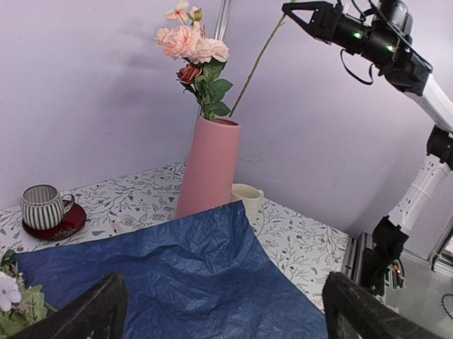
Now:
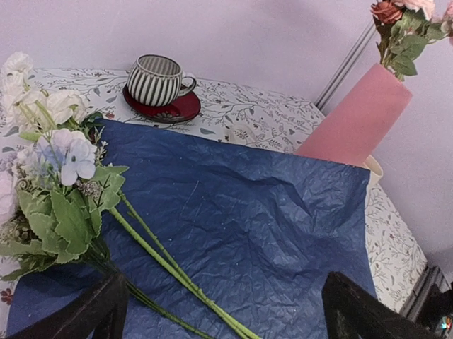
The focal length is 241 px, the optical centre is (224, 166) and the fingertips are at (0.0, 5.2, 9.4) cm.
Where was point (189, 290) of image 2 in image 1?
out of view
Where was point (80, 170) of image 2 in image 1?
[11, 298]
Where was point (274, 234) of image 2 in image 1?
[178, 289]
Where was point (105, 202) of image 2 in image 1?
[38, 315]
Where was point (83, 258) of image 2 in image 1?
out of view
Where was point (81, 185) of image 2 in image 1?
[16, 308]
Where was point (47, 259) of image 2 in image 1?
out of view
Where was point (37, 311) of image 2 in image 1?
out of view
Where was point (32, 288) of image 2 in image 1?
out of view
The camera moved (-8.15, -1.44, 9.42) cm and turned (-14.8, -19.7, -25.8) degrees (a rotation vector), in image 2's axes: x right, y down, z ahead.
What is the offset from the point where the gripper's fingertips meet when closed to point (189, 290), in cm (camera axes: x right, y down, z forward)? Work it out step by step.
Same point in image 1: out of view, so can't triangulate
Estimated depth: about 24.8 cm
Right of the camera: about -4.0 cm
Down from the camera: about 14.2 cm
From the fingertips = (right, down, depth) - fingertips = (-4.0, 14.2, 24.8) - (0.0, 5.2, 9.4) = (-4.0, 9.0, 15.4) cm
Is that point where the fingertips would close? no
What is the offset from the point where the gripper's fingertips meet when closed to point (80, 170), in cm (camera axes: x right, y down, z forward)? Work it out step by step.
Same point in image 1: (11, 298)
Lens distortion: too large to triangulate
Estimated depth: about 18.6 cm
Right of the camera: about -12.6 cm
Down from the camera: about 0.4 cm
From the fingertips = (right, down, depth) - fingertips = (-12.6, 0.4, 18.6) - (0.0, 5.2, 9.4) = (-12.6, -4.8, 9.2) cm
Is that point where the fingertips would close? no
